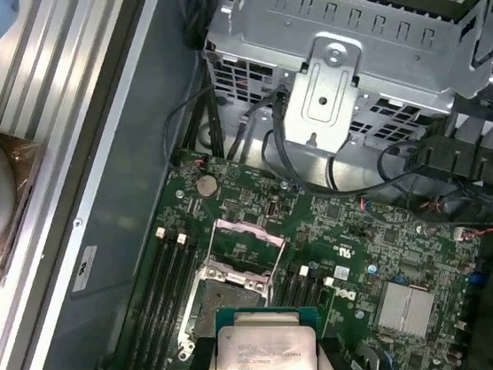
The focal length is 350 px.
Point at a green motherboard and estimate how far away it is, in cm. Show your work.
Pixel: (386, 284)
Endpoints: (143, 261), (452, 348)
Size in pixels = √((452 − 143)² + (348 − 261)²) = 321 px
Real size ≈ 30.2 cm
Distance from the camera = focal length × real size / size in pixels = 350 × 30.2 / 321 = 32.9 cm
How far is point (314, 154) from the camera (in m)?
0.354
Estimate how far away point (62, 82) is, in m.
0.371
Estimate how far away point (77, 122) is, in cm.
36.6
